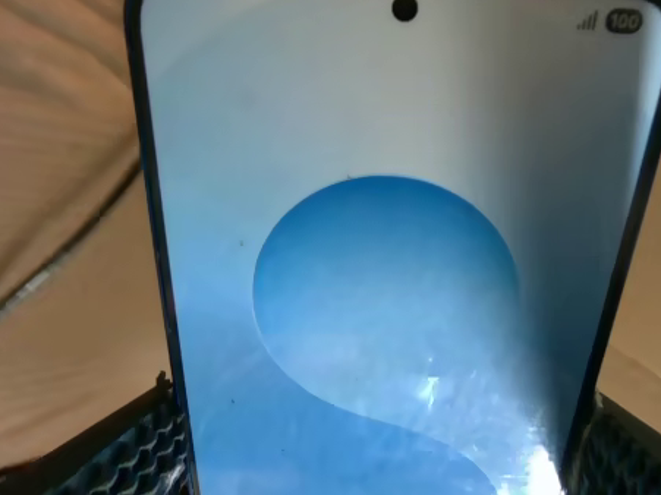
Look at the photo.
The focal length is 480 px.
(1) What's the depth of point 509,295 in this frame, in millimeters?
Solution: 74 millimetres
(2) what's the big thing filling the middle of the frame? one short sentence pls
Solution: It's a smartphone with its screen on.
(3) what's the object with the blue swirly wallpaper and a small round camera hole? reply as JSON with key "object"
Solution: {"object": "smartphone"}
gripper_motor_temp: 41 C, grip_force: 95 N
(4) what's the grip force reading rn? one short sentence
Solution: The grip force is 95 N.
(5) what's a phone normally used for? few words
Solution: calls, messages and apps
